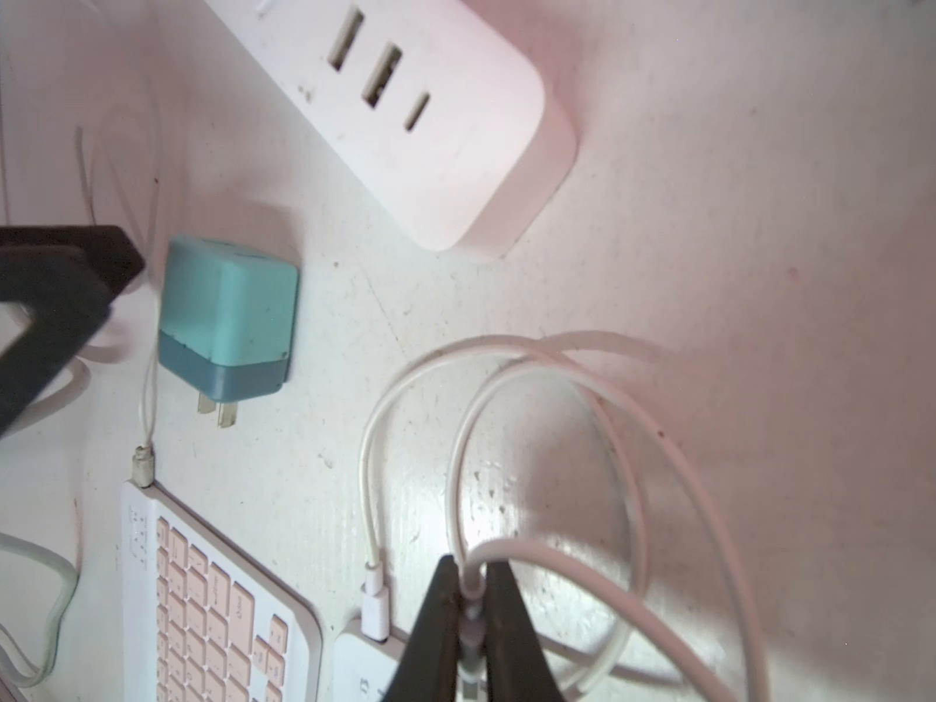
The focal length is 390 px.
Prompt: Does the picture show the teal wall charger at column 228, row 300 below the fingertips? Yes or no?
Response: no

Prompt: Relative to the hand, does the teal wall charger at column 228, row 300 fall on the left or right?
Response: left

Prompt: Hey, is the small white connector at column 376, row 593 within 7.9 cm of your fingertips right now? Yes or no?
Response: yes

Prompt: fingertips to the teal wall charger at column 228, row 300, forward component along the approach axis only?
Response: 5.4 cm

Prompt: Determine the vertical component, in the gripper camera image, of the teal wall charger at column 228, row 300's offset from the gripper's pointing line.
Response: up: 4.5 cm

